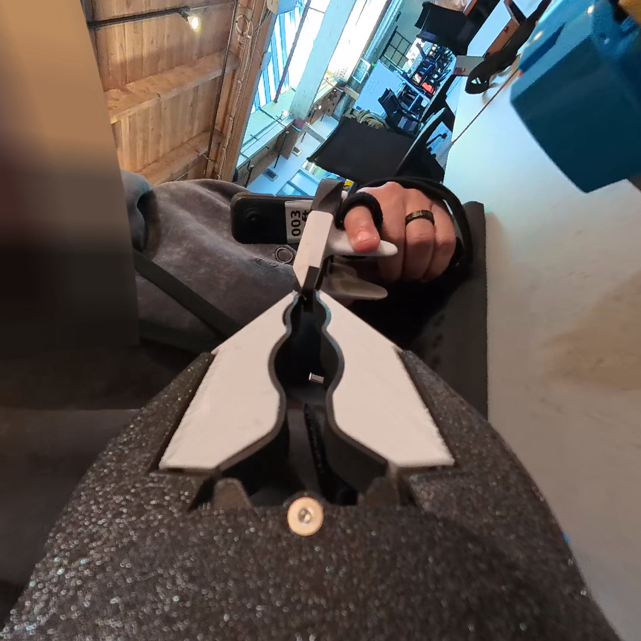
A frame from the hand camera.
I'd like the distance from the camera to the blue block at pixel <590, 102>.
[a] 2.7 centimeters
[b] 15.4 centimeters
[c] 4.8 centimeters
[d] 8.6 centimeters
d
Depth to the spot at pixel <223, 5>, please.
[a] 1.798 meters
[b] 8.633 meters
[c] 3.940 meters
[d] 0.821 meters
c
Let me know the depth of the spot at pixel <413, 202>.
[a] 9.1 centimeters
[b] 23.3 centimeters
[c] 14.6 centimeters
b
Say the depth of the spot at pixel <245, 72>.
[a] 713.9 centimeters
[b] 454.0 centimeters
b
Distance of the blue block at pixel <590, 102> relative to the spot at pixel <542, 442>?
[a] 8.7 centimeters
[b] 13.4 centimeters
b
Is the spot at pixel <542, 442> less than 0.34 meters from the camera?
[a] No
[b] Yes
b
